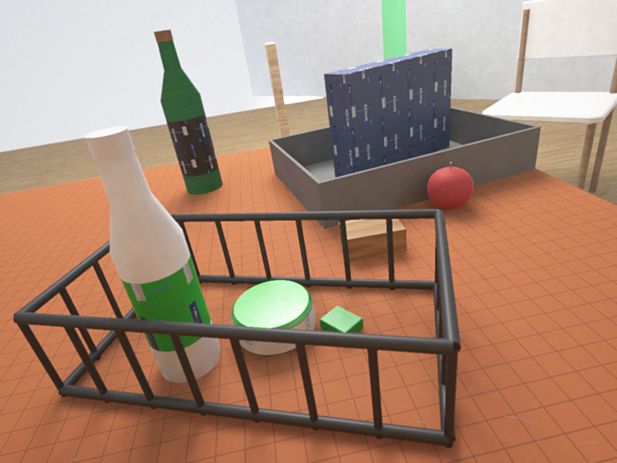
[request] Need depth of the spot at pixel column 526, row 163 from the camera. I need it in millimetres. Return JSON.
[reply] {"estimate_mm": 690}
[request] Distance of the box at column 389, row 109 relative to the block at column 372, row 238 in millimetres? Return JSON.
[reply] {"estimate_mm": 326}
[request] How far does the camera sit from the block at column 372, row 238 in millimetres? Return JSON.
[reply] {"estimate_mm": 508}
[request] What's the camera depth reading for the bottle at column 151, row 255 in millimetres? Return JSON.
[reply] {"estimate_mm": 314}
